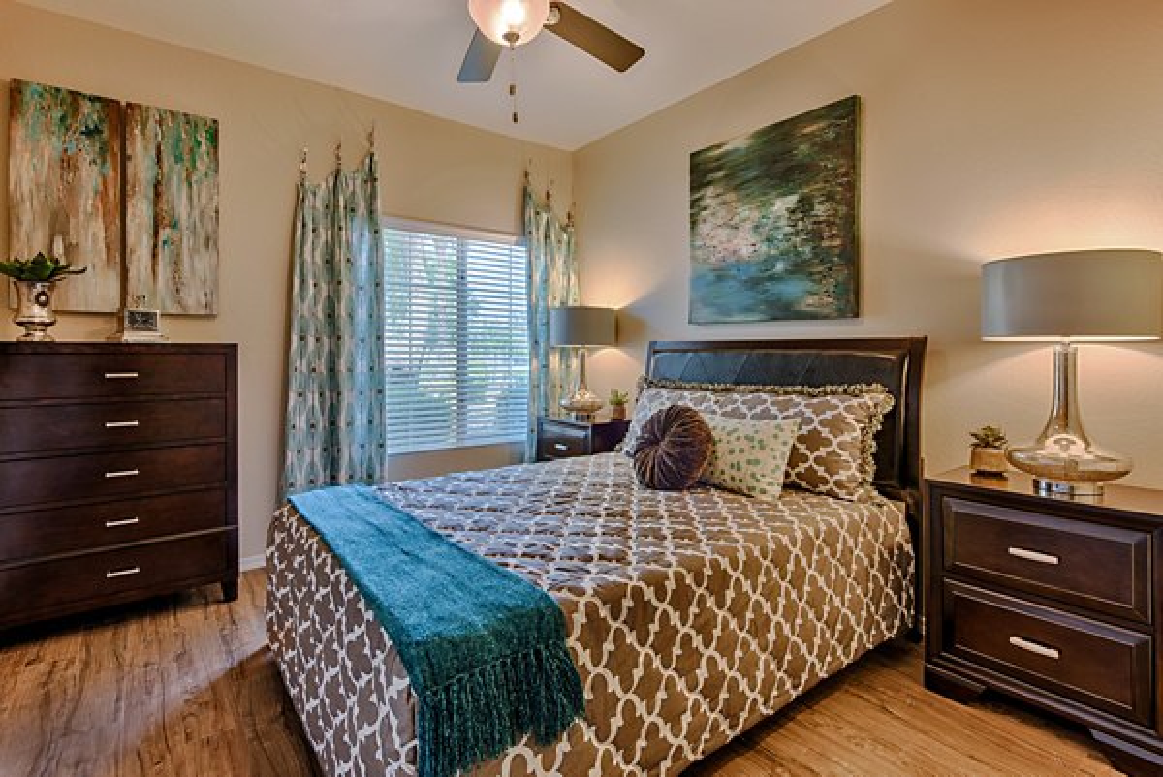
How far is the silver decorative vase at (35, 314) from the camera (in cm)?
252.5
